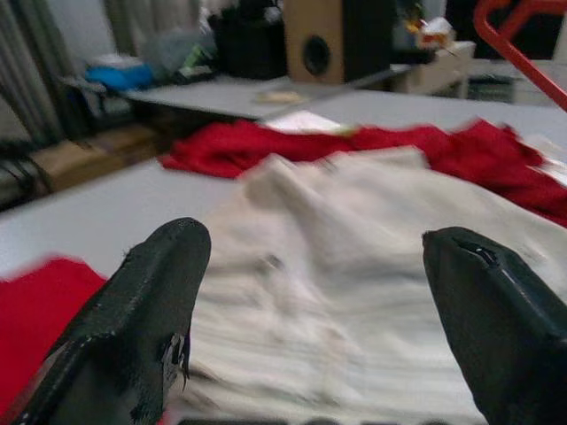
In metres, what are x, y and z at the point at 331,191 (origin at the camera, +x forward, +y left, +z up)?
(0.323, -0.042, 0.020)

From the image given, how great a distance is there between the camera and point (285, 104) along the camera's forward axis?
2.810 feet

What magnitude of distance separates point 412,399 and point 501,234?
143 millimetres

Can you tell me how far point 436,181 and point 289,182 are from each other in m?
0.13

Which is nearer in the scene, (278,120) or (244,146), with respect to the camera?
(244,146)

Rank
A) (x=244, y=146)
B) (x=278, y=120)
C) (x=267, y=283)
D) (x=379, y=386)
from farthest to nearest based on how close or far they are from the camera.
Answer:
(x=278, y=120)
(x=244, y=146)
(x=267, y=283)
(x=379, y=386)

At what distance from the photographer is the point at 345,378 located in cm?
22.2

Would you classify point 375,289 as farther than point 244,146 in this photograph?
No

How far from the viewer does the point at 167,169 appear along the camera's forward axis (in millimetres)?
582

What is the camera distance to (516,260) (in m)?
0.07

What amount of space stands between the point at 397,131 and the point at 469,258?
0.45 meters

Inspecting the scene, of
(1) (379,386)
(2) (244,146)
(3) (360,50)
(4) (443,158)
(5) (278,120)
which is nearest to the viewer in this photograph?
(1) (379,386)

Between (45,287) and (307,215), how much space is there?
21.0 centimetres

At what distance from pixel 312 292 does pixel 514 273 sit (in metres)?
0.21

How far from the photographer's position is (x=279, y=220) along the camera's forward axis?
1.067 ft

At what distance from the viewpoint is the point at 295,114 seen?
0.76 meters

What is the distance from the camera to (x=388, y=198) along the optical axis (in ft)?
1.00

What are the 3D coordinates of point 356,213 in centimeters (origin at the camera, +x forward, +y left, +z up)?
(29.4, -5.8, 0.1)

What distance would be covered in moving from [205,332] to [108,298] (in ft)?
0.67

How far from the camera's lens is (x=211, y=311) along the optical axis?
26.8cm

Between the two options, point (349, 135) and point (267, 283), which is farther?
point (349, 135)

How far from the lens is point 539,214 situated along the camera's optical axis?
34.3 centimetres

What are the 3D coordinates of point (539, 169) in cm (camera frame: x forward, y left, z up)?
(40.1, -28.7, 5.1)
